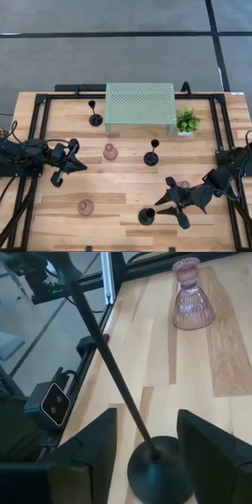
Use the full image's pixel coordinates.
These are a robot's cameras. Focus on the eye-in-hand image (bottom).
I'd like the distance from the camera to the pinkish candle stick holder near (192, 295). Round it.
Answer: Around 34 cm.
I'd like the distance from the camera to the black candle stick holder near (157, 473). Round it.
Answer: Around 21 cm.
I'd like the distance from the camera to the surface at (75, 362). Round it.
Answer: Around 40 cm.
I'd like the distance from the camera to the surface at (85, 353). Round it.
Answer: Around 41 cm.
I'd like the distance from the camera to the surface at (186, 294). Round it.
Answer: Around 34 cm.
